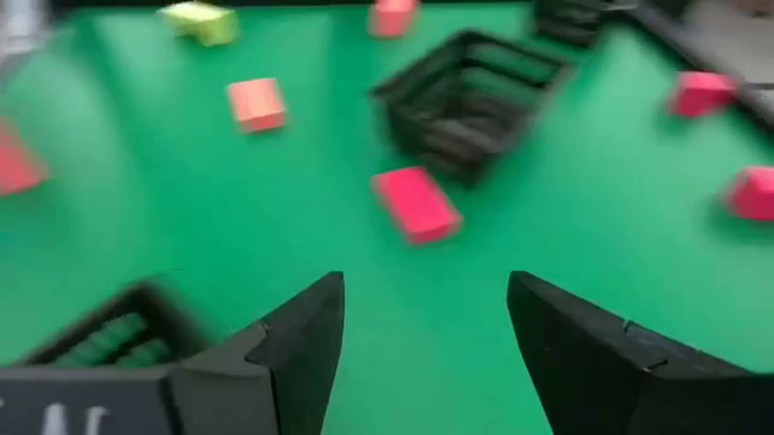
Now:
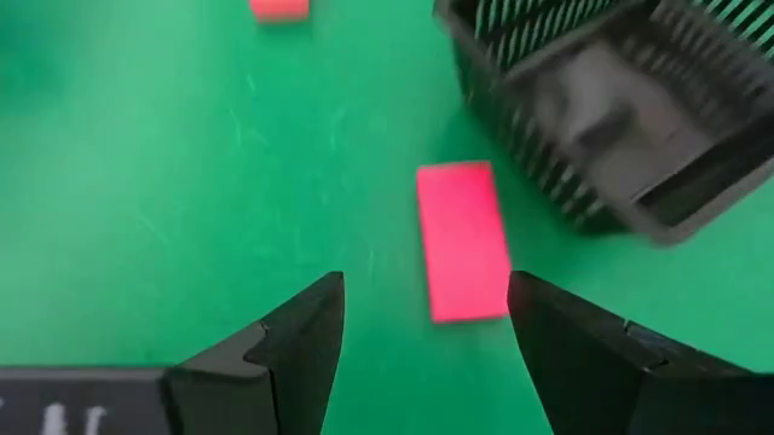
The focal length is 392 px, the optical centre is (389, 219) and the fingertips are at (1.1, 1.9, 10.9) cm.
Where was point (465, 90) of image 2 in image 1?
[393, 137]
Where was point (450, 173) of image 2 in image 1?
[399, 172]
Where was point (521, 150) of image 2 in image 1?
[437, 153]
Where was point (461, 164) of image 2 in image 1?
[404, 168]
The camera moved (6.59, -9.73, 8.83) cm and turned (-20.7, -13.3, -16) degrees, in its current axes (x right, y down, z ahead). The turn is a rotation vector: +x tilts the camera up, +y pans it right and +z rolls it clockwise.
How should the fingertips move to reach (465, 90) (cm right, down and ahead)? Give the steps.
Same point in image 1: (393, 137)
Lens distortion: small
Without the rotation = (393, 137) rotated by (20.7, 13.3, 16) degrees = (544, -17)
Disparity in y = -17 - 90 = -107 px
Pixels from centre = -17 - 219 = -236 px
Depth = (focal length * move down - pixels from centre * move ahead) / disparity = (392 * (-9.73) - (-236) * 8.83) / (-107) = (-3814.16 - (-2083.88)) / (-107) = -1730.28 / (-107) = 16.2 cm
Right of the camera = (x - centre x) * depth / focal length = (465 - 389) * 16.2 / 392 = 3.1 cm
Down from the camera = (y - centre y) * depth / focal length = (90 - 219) * 16.2 / 392 = -5.3 cm
Offset = (right, down, depth) - fingertips = (3.1, -5.3, 16.2) - (1.1, 1.9, 10.9) = (2.0, -7.2, 5.3) cm
Between the fingers? no
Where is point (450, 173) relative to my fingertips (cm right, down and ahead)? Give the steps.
Same point in image 1: (399, 172)
Lens distortion: small
Without the rotation = (399, 172) rotated by (20.7, 13.3, 16) degrees = (536, 30)
Disparity in y = 30 - 173 = -143 px
Pixels from centre = 30 - 219 = -189 px
Depth = (focal length * move down - pixels from centre * move ahead) / disparity = (392 * (-9.73) - (-189) * 8.83) / (-143) = (-3814.16 - (-1668.87)) / (-143) = -2145.29 / (-143) = 15.0 cm
Right of the camera = (x - centre x) * depth / focal length = (450 - 389) * 15.0 / 392 = 2.3 cm
Down from the camera = (y - centre y) * depth / focal length = (173 - 219) * 15.0 / 392 = -1.8 cm
Offset = (right, down, depth) - fingertips = (2.3, -1.8, 15.0) - (1.1, 1.9, 10.9) = (1.2, -3.7, 4.1) cm
Between the fingers? no
